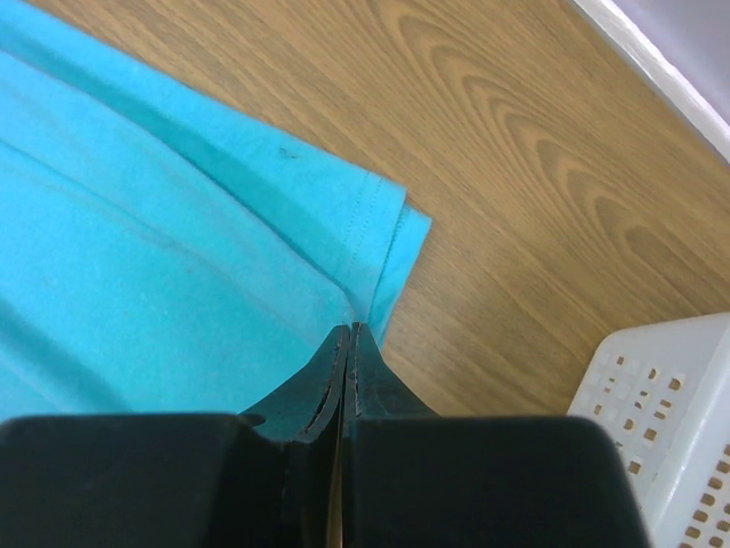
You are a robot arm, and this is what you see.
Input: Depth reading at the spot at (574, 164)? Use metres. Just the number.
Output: 0.224
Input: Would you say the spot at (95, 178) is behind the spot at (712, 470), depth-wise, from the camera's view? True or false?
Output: True
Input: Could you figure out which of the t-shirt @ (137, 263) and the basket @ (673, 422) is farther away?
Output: t-shirt
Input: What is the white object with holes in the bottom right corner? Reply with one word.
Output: Basket
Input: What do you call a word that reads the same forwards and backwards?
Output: A palindrome
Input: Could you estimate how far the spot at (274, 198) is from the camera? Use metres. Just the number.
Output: 0.203
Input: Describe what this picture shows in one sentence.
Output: A dark gripper is at the edge of a bright blue piece of fabric on a wood-grain surface, with a white perforated basket nearby.
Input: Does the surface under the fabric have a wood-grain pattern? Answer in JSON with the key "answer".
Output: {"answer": "yes"}
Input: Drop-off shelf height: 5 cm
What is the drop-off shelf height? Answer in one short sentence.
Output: The drop-off shelf height is 5 cm.
